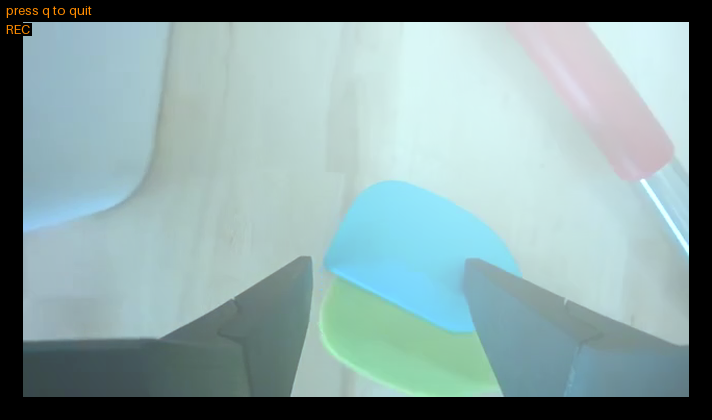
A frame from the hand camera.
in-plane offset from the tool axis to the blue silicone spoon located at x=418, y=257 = 9 millimeters right; 5 millimeters up.
